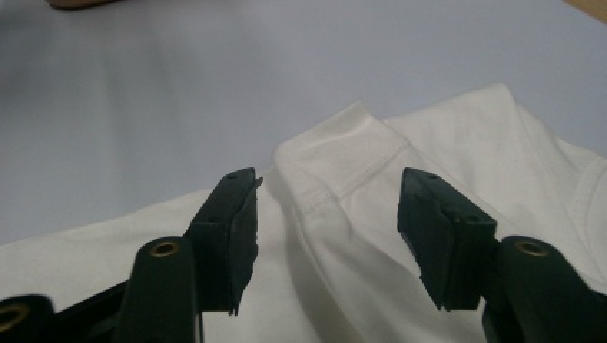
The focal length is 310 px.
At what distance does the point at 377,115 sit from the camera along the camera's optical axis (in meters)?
0.19

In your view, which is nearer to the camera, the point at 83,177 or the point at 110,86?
the point at 83,177

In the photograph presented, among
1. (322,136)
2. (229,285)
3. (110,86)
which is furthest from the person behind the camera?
(110,86)

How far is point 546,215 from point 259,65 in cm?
18.9

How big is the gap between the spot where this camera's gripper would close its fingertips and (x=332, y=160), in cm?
4.4

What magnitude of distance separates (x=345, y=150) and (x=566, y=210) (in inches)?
4.17

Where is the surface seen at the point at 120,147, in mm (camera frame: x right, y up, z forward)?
(-105, 14, 179)

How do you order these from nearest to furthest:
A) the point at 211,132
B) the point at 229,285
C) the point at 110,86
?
1. the point at 229,285
2. the point at 211,132
3. the point at 110,86

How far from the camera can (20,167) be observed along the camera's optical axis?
173mm

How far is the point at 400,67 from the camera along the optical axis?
216 mm

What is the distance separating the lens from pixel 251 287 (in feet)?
0.43

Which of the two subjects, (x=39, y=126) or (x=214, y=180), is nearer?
(x=214, y=180)

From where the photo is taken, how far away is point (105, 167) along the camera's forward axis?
171 mm

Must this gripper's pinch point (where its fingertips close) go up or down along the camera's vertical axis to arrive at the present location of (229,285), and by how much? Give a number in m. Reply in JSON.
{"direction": "down", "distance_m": 0.019}

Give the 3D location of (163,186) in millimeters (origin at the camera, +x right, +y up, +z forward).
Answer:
(-73, -8, 163)

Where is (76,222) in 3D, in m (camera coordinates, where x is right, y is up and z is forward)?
(-0.112, -0.025, 0.152)

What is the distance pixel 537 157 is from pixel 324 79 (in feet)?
0.43

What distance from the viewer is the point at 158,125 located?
0.19m

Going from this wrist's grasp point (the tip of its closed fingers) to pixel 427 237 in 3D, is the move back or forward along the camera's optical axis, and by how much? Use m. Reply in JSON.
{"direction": "back", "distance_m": 0.033}

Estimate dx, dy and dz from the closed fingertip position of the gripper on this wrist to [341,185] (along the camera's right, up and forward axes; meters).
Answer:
(0.010, 0.000, 0.037)

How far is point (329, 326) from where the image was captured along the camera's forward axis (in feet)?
0.40

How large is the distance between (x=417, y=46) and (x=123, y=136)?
0.687 feet

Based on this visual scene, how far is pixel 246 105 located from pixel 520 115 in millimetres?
159

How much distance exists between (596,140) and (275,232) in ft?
0.62

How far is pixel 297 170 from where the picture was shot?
0.482 ft

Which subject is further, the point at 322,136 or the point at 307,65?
the point at 307,65

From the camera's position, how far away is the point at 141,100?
0.20 metres
